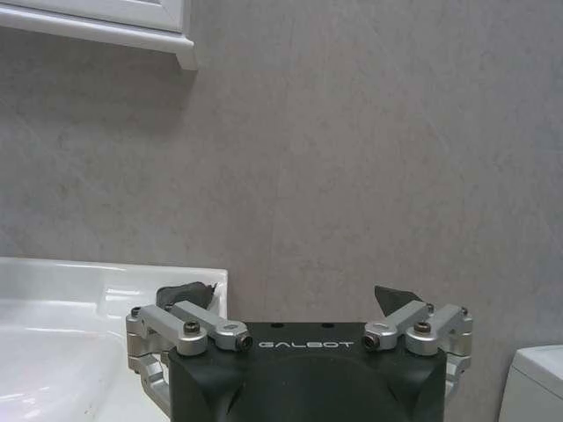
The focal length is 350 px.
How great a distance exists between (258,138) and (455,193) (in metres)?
0.425

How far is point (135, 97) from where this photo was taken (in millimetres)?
598

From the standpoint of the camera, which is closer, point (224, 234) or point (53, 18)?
point (53, 18)

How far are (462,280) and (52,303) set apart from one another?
31.83 inches

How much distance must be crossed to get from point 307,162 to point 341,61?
0.654ft

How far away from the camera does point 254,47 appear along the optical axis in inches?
24.35

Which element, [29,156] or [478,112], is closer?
[29,156]

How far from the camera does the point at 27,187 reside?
1.941 feet

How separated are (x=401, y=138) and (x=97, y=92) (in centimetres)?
56.7

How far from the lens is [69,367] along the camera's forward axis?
1.628 feet

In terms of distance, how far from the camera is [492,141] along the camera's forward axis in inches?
27.81

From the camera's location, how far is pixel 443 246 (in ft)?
2.385

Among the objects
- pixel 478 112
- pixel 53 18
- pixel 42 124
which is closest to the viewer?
pixel 53 18

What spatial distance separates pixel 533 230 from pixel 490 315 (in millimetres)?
210

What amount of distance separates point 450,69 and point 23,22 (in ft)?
2.368

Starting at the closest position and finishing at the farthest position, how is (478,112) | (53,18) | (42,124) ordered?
(53,18) → (42,124) → (478,112)

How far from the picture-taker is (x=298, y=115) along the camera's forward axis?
0.648 metres

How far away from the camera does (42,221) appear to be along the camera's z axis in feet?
1.980

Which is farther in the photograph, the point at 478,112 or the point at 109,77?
the point at 478,112

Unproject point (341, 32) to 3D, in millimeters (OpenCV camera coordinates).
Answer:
(123, -337, 636)

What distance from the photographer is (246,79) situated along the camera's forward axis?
2.049ft

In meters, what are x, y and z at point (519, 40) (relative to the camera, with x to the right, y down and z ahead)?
(0.489, -0.349, 0.683)

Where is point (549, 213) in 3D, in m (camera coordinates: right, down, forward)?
(0.602, -0.001, 0.747)
